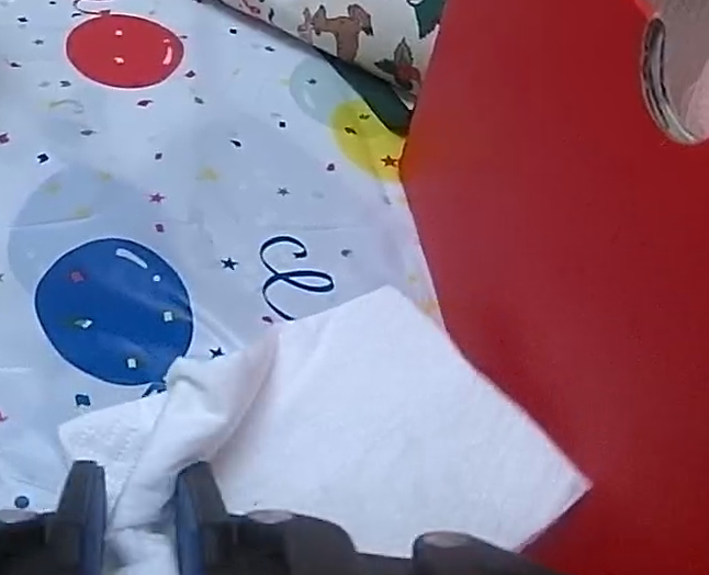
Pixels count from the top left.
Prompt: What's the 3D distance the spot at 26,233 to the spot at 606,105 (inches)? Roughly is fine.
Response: 6 inches

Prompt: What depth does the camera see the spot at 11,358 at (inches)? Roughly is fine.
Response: 7 inches

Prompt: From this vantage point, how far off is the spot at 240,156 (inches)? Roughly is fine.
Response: 10 inches

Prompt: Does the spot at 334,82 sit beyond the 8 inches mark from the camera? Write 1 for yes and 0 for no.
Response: 1

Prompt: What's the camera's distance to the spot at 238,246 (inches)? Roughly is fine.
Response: 9 inches

